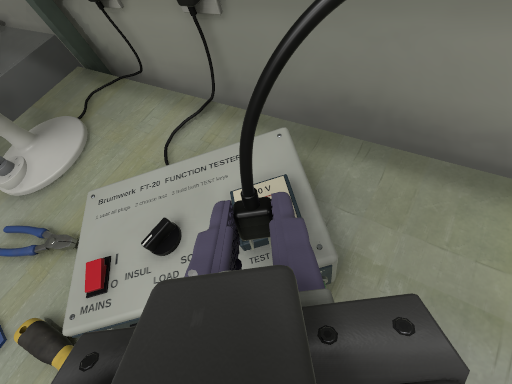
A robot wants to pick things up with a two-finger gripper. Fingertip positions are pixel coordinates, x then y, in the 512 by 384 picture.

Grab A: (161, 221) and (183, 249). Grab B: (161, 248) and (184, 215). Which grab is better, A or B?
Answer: A

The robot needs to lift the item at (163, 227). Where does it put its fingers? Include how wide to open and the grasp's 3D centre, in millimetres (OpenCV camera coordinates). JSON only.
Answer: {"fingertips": [[138, 268], [190, 212]], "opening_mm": 73, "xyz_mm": [-92, 48, 259]}

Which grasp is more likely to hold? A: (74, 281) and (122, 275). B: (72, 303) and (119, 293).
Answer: A

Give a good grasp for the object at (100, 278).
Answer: [[80, 281], [116, 271]]

